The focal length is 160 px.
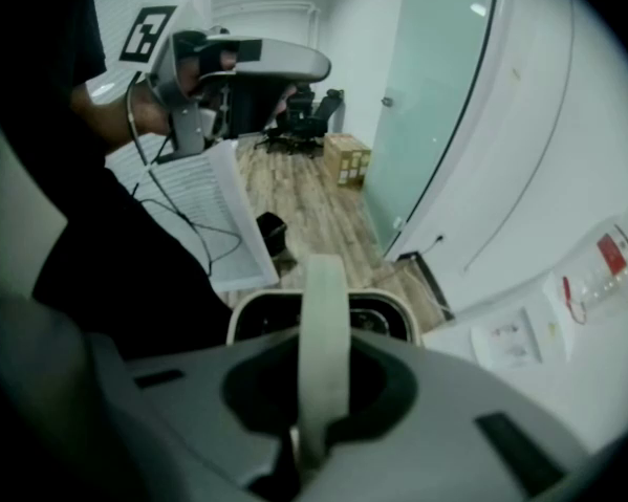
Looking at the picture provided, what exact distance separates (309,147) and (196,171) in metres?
2.662

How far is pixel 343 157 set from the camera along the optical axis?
1.513 metres

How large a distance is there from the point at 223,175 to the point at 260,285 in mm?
782

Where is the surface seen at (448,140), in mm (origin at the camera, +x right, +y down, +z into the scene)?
(576, -480, 466)

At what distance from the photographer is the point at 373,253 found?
1228mm

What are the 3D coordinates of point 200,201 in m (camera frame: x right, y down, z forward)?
(-0.400, -0.172, 0.480)

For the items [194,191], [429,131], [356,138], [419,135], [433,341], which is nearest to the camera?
[194,191]

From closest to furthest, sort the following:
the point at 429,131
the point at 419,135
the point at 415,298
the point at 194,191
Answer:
1. the point at 194,191
2. the point at 429,131
3. the point at 419,135
4. the point at 415,298

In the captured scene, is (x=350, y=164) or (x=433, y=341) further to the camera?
(x=350, y=164)

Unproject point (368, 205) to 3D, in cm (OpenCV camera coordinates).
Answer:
(53.0, -44.2, 145.7)

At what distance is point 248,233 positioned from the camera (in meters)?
0.636

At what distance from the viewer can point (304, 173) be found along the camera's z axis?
1.948 metres

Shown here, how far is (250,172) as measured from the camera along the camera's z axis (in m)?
1.990

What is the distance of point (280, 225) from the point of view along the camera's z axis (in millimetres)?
1123

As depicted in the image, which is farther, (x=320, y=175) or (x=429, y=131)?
(x=320, y=175)

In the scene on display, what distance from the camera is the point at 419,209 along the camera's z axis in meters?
0.755

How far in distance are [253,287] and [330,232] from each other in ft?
2.523

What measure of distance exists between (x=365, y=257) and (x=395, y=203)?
1.521 feet

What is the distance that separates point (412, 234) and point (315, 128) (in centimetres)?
219.3

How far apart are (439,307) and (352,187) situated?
1.527m

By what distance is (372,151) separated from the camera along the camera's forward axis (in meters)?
1.250

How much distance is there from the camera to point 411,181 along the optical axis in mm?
781

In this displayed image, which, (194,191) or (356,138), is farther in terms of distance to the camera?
(356,138)
